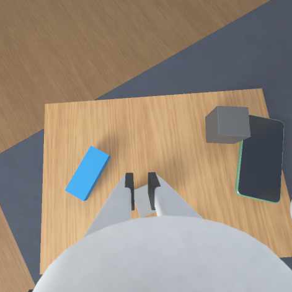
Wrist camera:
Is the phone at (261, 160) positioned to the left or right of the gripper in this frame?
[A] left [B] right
B
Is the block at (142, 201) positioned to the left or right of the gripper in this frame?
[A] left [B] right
B
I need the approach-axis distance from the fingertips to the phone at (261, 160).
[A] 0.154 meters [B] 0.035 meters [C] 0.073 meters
A
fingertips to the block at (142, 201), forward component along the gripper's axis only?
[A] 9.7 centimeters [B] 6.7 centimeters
A
